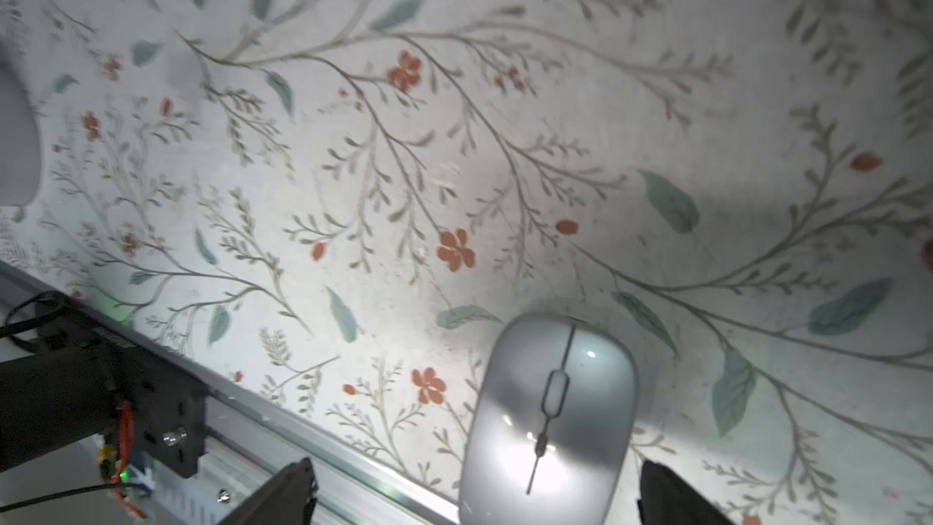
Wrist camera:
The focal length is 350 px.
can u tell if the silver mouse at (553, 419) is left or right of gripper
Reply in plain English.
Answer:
Easy: right.
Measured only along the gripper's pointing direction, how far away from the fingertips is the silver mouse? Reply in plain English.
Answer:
About 2.9 centimeters, forward only.
